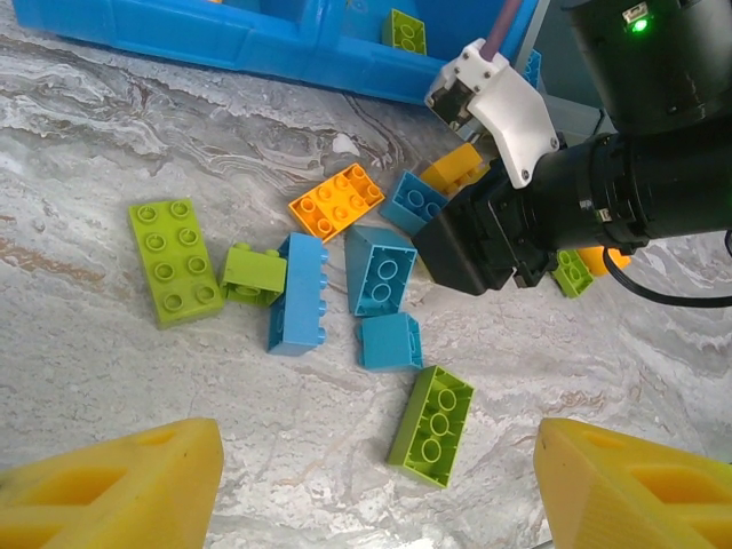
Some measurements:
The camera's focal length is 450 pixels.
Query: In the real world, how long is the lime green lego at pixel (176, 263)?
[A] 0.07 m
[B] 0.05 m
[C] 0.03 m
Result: A
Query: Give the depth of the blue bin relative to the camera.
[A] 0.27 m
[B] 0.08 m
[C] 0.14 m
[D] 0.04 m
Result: A
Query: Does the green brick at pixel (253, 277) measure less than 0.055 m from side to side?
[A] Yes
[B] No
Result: A
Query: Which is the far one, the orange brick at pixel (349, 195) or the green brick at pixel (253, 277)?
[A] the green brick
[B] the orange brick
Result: B
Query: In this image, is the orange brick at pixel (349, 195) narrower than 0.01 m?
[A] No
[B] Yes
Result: A
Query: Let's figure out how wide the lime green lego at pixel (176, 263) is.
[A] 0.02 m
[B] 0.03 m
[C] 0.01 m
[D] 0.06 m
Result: B
